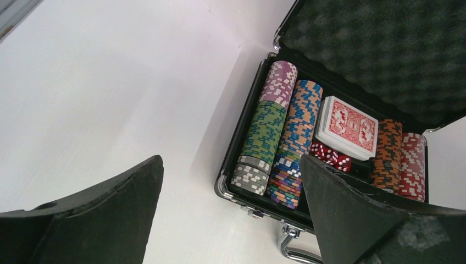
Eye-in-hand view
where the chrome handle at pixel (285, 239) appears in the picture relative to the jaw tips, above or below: below
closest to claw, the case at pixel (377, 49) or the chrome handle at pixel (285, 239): chrome handle
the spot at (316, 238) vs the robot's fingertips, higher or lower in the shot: lower
